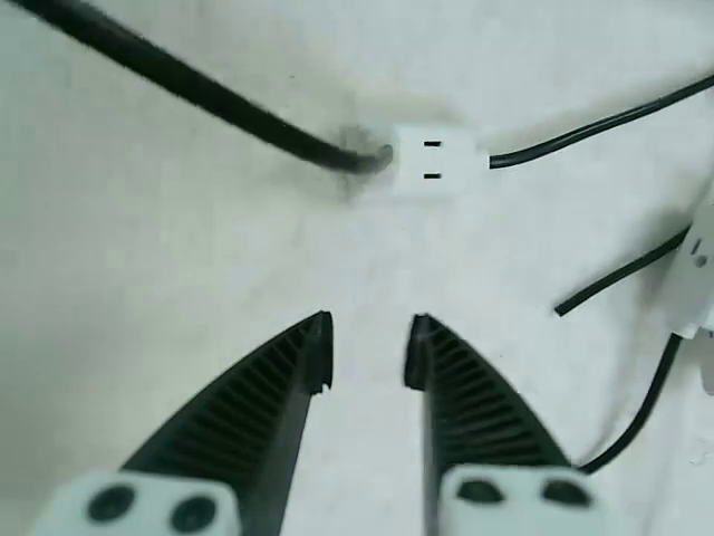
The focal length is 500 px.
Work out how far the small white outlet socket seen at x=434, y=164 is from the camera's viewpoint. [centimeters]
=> 19.9 centimeters
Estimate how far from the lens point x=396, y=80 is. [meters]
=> 0.197 meters
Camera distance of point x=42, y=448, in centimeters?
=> 20.0 centimeters
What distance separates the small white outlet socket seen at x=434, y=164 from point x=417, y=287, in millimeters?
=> 51 millimeters
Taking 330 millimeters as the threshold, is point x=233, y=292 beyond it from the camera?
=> Nope
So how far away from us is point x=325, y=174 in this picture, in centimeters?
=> 20.0 centimeters
